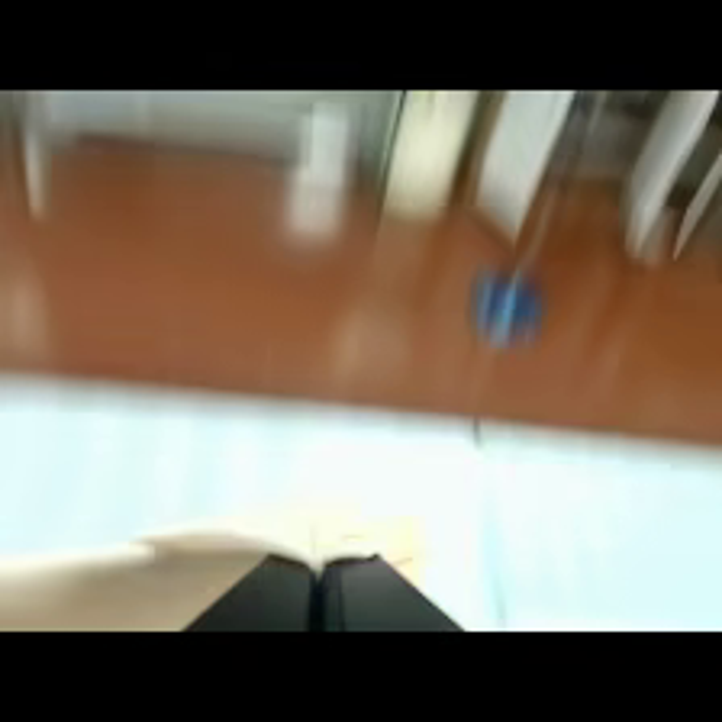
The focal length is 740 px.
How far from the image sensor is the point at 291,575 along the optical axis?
0.158 m

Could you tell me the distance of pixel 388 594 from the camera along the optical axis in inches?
5.78

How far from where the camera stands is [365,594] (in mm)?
148

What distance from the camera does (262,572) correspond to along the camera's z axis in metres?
0.159
